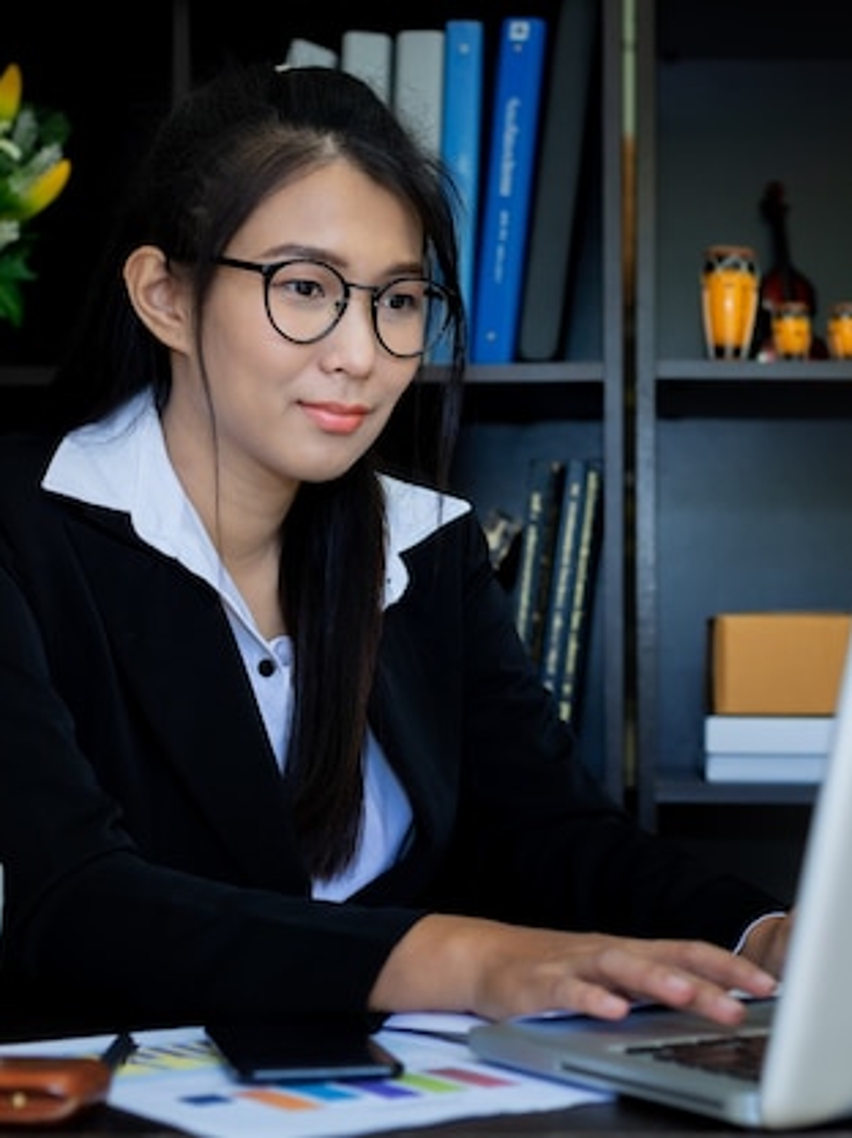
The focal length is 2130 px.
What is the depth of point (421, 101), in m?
2.438
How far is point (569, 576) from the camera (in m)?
2.479
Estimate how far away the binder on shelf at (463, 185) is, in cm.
242.6
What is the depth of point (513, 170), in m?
2.430
